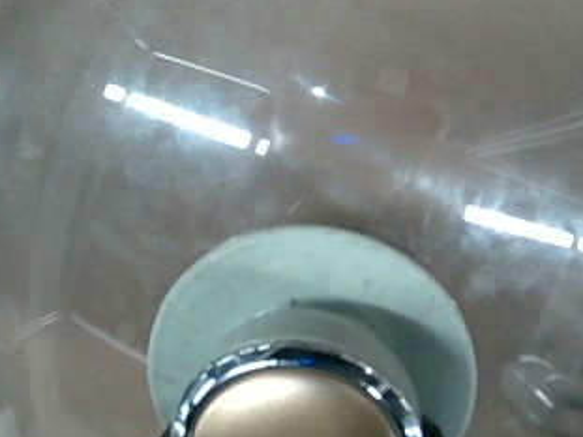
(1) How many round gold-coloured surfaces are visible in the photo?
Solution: Only one
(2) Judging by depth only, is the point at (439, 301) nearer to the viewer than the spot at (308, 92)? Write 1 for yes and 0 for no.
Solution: 1
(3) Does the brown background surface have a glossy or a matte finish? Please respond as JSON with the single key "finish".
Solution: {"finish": "glossy"}
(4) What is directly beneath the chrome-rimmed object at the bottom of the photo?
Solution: A pale green disc
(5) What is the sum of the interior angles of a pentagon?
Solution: The interior angles of a pentagon sum to 540 degrees.
